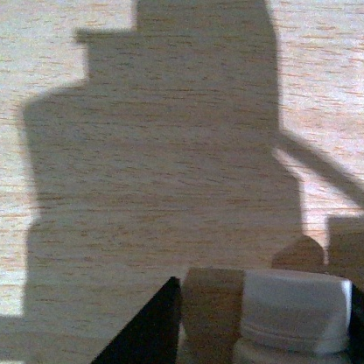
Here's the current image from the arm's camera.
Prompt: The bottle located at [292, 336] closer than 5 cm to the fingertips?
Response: Yes

